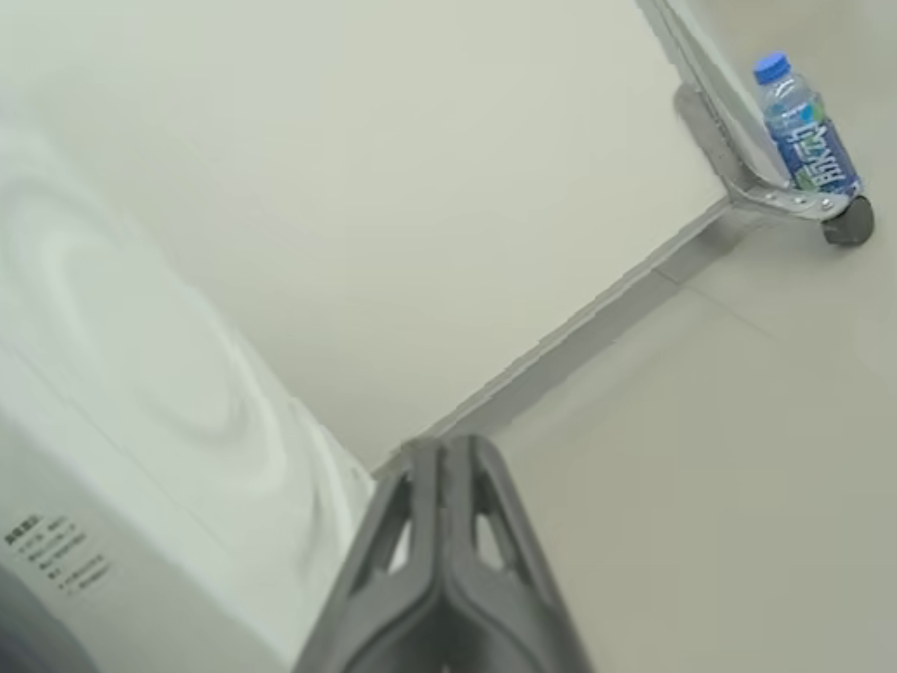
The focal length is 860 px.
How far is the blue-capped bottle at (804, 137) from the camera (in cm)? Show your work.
Physical size ≈ 24.4 cm
Endpoints: (766, 55), (855, 244)
Size in the image = √((855 - 766)² + (244 - 55)²) = 209 px
Distance from the camera = focal length × physical size / size in the image = 860 × 24.4 / 209 = 100.4 cm
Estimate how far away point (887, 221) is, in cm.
98.3
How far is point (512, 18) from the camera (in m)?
0.993
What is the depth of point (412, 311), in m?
1.060
